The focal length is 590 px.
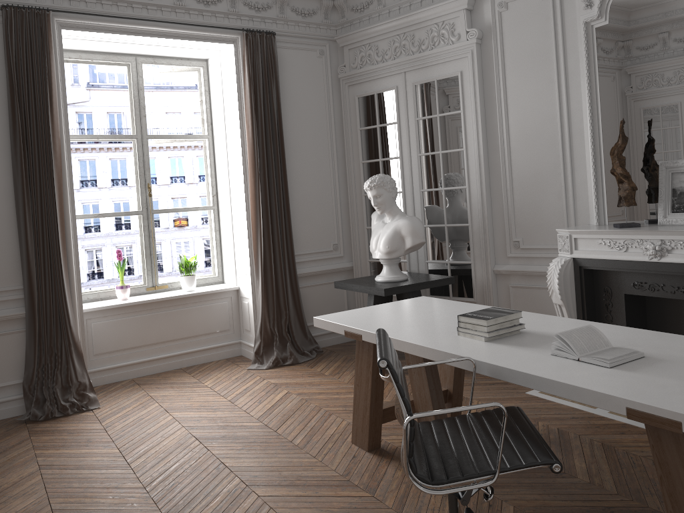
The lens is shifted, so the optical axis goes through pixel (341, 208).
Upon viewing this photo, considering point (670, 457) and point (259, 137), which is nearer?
point (670, 457)

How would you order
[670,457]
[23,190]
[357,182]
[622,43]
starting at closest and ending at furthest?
[670,457], [622,43], [23,190], [357,182]

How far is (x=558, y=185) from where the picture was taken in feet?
15.5

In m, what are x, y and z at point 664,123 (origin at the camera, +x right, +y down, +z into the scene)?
(2.18, -0.57, 3.98)

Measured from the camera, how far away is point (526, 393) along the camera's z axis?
13.8ft

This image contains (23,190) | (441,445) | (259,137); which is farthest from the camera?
(259,137)

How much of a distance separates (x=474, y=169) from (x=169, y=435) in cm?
319

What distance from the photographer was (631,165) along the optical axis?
420 cm

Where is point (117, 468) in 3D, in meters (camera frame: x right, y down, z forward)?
(-1.30, 1.51, 3.43)

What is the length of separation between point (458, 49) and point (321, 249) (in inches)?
92.2

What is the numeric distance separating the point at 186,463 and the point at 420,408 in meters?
1.40

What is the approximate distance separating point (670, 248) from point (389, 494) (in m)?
2.25

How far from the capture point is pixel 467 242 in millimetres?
5222

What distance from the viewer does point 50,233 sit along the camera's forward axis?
459 cm

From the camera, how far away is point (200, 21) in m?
5.36

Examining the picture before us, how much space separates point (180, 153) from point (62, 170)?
4.09 meters

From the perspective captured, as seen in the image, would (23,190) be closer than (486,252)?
Yes

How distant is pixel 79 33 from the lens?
498 cm

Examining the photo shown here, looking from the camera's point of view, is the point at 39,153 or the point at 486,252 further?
the point at 486,252

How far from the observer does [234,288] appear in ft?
19.1

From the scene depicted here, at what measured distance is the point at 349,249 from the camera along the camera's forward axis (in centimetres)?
620

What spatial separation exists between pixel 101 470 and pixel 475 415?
7.48 ft

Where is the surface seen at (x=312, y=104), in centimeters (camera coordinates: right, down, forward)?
(-30, -106, 601)
